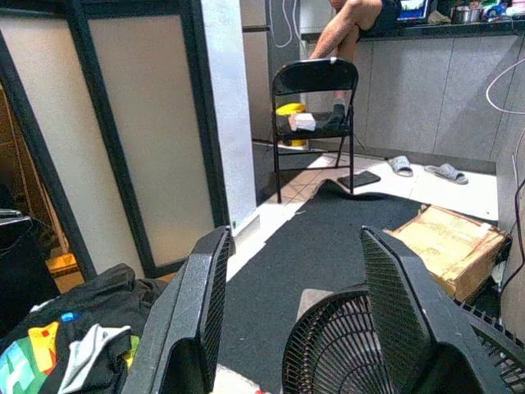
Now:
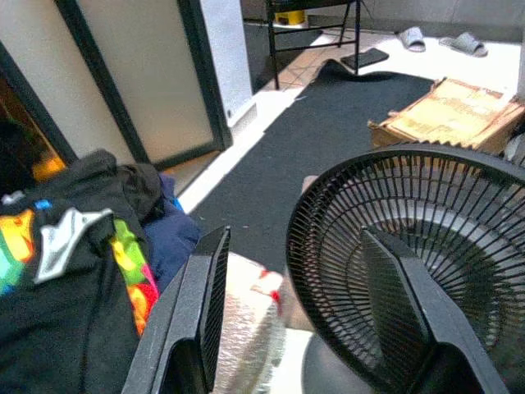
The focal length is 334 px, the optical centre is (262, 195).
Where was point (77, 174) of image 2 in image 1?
[99, 286]
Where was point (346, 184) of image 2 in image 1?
[337, 315]
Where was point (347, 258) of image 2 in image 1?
[339, 385]
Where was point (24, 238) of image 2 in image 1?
[49, 349]
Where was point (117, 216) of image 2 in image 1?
[134, 332]
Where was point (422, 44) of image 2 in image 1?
[410, 170]
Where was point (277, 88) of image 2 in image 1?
[279, 201]
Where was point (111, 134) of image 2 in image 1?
[124, 239]
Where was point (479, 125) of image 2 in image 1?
[464, 250]
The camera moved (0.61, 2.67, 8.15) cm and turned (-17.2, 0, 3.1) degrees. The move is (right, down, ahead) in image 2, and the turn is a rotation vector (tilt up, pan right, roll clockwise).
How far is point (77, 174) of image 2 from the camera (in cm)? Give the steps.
Match in image 1: (99, 286)
Lens distortion: small
With the camera's turn undone = (99, 286) rotated by (17.2, 0, -3.1) degrees = (108, 192)
Shift in x = 108 - 77 = 31 px
Pixels from centre = 108 - 262 = -154 px
Depth = (focal length × move right - pixels from centre × move ahead) / shift = (334 × 0.61 - (-154) × 8.15) / 31 = (203.74 - (-1255.1)) / 31 = 1458.84 / 31 = 47.1 cm
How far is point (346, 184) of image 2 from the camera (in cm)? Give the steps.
Match in image 1: (337, 315)
Lens distortion: small
With the camera's turn undone = (337, 315) rotated by (17.2, 0, -3.1) degrees = (336, 206)
Shift in y = 206 - 184 = 22 px
Pixels from centre = 206 - 195 = 11 px
Depth = (focal length × move down - pixels from centre × move ahead) / shift = (334 × 2.67 - 11 × 8.15) / 22 = (891.78 - 89.65) / 22 = 802.13 / 22 = 36.5 cm
